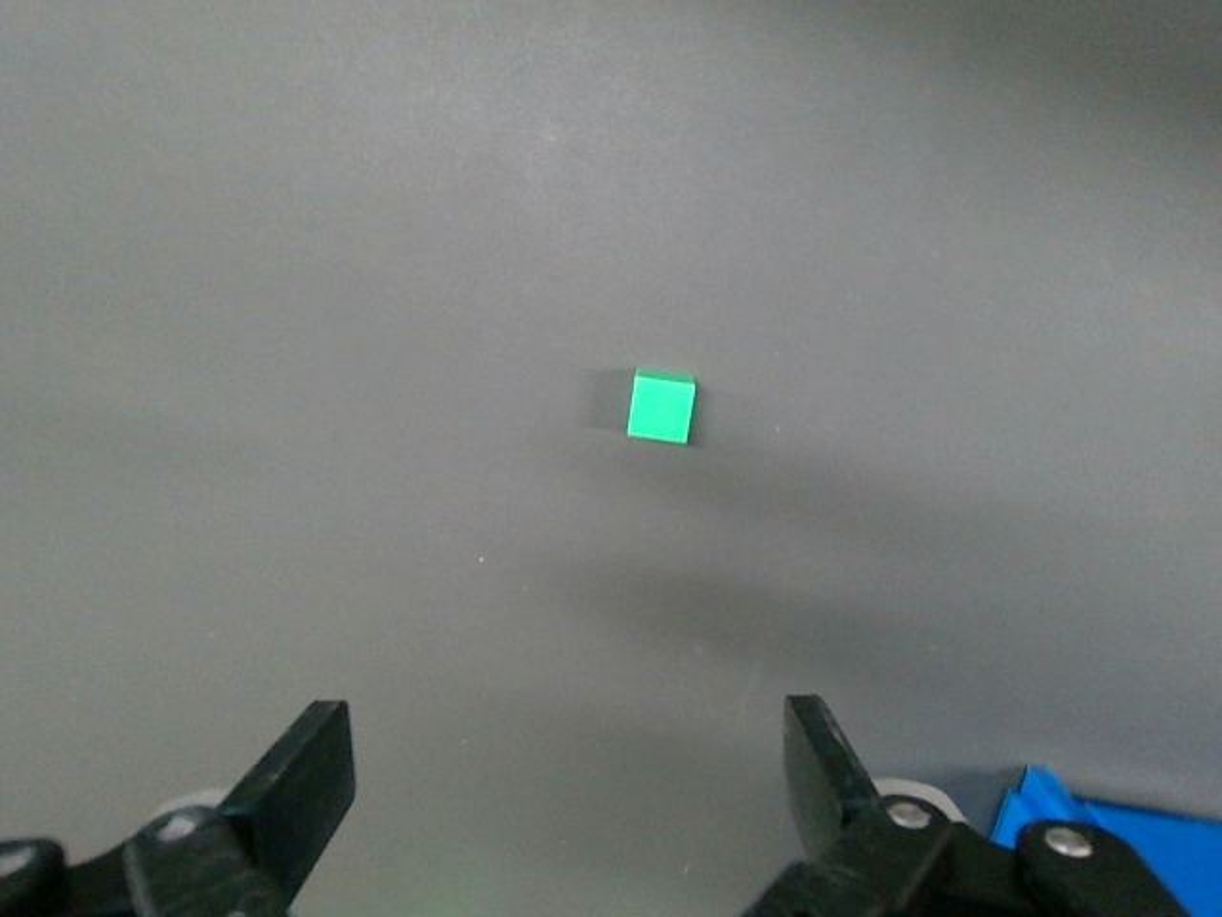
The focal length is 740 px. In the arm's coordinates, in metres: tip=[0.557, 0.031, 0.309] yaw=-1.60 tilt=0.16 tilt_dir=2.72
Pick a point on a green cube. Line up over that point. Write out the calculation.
Green cube: pixel (663, 396)
Where the gripper would land: (630, 448)
Offset right in the image ≈ 0.021 m
Offset up in the image ≈ 0.037 m
Image right, in the arm's axes = (cos(yaw), sin(yaw)) = (cos(-1.60), sin(-1.60)) = (-0.029, -1.000)
Image up, in the arm's axes = (-sin(yaw), cos(yaw)) = (1.000, -0.029)
Move = offset right · image right + offset up · image up = 0.021 · (-0.029, -1.000) + 0.037 · (1.000, -0.029) = (0.036, -0.022) m
Goal = tip + move = (0.557, 0.031) + (0.036, -0.022) = (0.593, 0.009) m
Length of the move = √(0.036² + (-0.022)²) = 0.042 m
Lined up to begin with (within 0.02 m)? 0.042 ≥ 0.02, so no
